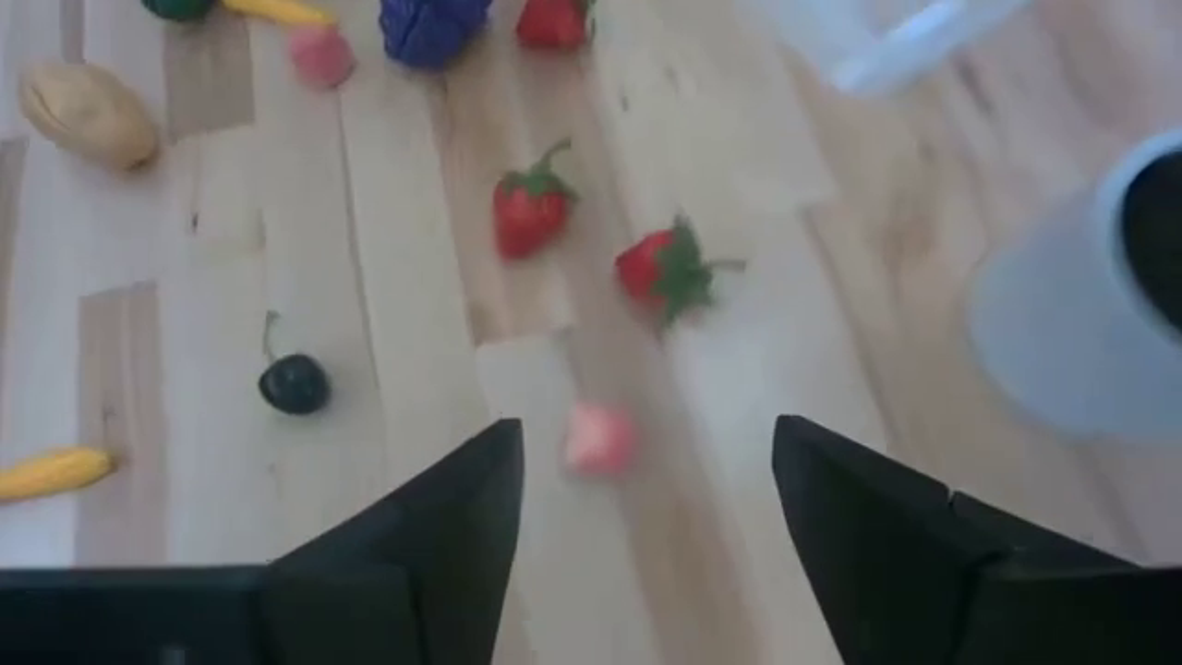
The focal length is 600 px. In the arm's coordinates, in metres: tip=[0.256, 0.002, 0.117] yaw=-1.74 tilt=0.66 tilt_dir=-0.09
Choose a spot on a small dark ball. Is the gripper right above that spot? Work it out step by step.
Small dark ball: at (292, 381)
Spot straight below the gripper: (640, 485)
Offset right in the image ≈ -0.138 m
Offset up in the image ≈ 0.039 m
Image right, in the arm's axes = (cos(yaw), sin(yaw)) = (cos(-1.74), sin(-1.74)) = (-0.168, -0.986)
Image up, in the arm's axes = (-sin(yaw), cos(yaw)) = (0.986, -0.168)
Move = offset right × image right + offset up × image up = -0.138 × (-0.168, -0.986) + 0.039 × (0.986, -0.168) = (0.062, 0.130) m
Target = tip + move = (0.256, 0.002) + (0.062, 0.130) = (0.318, 0.132) m
Distance to move = √(0.062² + 0.130²) = 0.144 m
Lined up (within 0.02 m)? 0.144 ≥ 0.02, so no
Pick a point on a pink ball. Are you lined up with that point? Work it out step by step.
Pink ball: at (318, 47)
Spot straight below the gripper: (640, 485)
Offset right in the image ≈ -0.151 m
Offset up in the image ≈ 0.206 m
Image right, in the arm's axes = (cos(yaw), sin(yaw)) = (cos(-1.74), sin(-1.74)) = (-0.168, -0.986)
Image up, in the arm's axes = (-sin(yaw), cos(yaw)) = (0.986, -0.168)
Move = offset right × image right + offset up × image up = -0.151 × (-0.168, -0.986) + 0.206 × (0.986, -0.168) = (0.228, 0.114) m
Target = tip + move = (0.256, 0.002) + (0.228, 0.114) = (0.484, 0.116) m
Distance to move = √(0.228² + 0.114²) = 0.255 m
Lined up (within 0.02 m)? 0.255 ≥ 0.02, so no
